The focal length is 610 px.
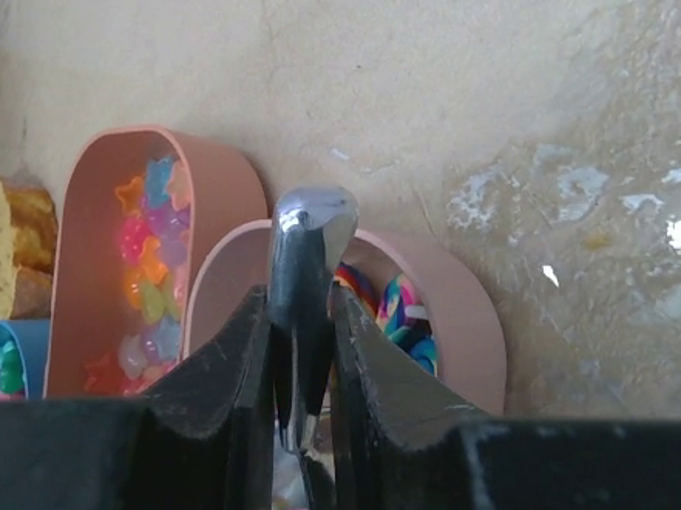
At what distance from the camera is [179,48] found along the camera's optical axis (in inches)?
11.56

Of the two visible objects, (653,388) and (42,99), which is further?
(42,99)

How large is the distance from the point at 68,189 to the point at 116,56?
0.307 ft

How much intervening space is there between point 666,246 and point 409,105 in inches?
3.60

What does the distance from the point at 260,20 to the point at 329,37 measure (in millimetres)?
43

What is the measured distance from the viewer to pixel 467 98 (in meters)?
0.19

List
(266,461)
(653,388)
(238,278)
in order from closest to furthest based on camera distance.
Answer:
(266,461)
(653,388)
(238,278)

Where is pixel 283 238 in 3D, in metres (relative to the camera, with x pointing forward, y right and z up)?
(0.104, -0.010, 0.003)

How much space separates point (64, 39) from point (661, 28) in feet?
1.14

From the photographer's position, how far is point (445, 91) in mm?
199

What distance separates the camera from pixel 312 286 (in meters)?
0.11

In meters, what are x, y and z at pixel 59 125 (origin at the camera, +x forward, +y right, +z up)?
(0.371, -0.178, 0.081)

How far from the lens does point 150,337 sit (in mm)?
278

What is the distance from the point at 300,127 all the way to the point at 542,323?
0.12m

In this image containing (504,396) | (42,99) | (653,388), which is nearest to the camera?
(653,388)

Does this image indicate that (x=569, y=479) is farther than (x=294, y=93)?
No

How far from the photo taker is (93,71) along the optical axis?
34.7 cm

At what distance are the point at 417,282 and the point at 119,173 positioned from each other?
0.599 ft

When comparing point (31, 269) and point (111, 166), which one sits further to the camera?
point (31, 269)

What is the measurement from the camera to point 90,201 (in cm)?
29.4

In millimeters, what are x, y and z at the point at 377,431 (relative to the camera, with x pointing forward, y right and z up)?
(69, 4, -20)

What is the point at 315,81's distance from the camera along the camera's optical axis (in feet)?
0.77

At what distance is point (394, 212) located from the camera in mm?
210
